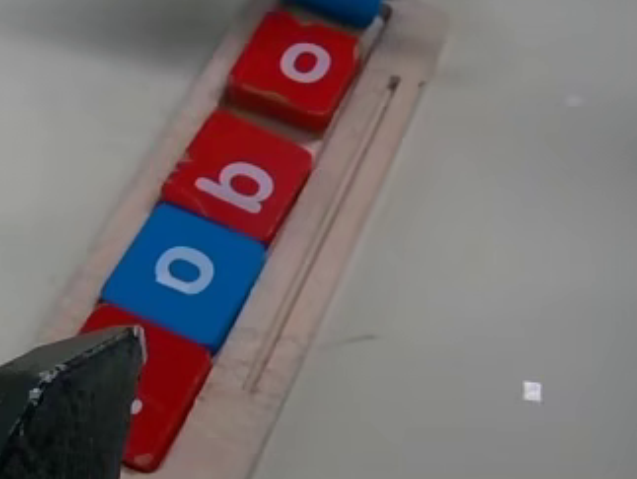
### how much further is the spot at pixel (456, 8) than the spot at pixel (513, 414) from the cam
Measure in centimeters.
~6.2 cm

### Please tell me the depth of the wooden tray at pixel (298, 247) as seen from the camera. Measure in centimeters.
~19.8 cm

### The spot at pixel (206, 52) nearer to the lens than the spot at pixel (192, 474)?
No

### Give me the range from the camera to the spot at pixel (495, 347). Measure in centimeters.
~18.9 cm

